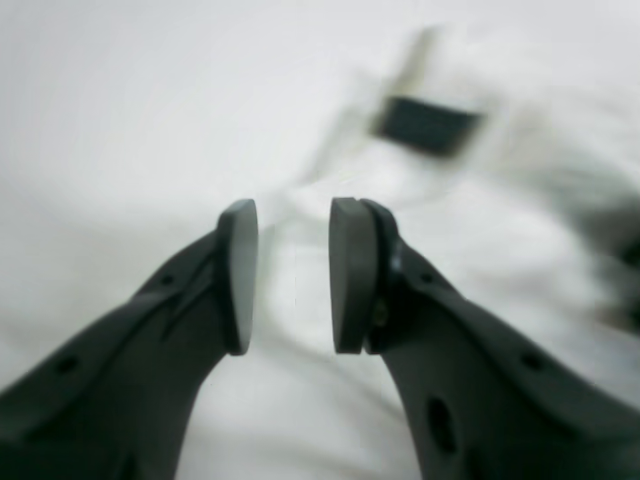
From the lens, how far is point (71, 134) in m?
0.286

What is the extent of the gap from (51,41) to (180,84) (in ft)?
0.487

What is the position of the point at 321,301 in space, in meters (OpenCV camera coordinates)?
(0.000, 0.037, 0.219)

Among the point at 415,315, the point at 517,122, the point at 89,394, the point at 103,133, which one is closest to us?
the point at 89,394

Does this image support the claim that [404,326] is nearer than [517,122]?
Yes

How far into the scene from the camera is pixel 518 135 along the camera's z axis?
7.89 inches

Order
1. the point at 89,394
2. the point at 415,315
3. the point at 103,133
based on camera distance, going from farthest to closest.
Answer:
the point at 103,133 > the point at 415,315 > the point at 89,394

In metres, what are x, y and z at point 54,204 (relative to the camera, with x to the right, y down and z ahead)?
(-0.212, -0.028, 0.278)

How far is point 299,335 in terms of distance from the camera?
22.0 cm

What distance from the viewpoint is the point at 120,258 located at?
0.842 ft

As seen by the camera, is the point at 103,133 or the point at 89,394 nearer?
the point at 89,394

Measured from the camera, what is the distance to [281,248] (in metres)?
0.229

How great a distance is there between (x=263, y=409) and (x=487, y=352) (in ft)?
0.630

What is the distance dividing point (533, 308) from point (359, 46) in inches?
7.22

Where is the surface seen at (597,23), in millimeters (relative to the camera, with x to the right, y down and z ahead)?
(146, -114, 196)

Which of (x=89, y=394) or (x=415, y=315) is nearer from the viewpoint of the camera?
(x=89, y=394)

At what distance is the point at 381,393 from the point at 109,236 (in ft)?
0.715

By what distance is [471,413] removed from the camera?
0.063 metres

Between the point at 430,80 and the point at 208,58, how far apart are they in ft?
0.517

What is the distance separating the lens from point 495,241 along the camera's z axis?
19.7 centimetres

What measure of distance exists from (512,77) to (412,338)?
0.611ft

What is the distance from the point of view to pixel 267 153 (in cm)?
23.9

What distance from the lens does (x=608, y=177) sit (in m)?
0.187
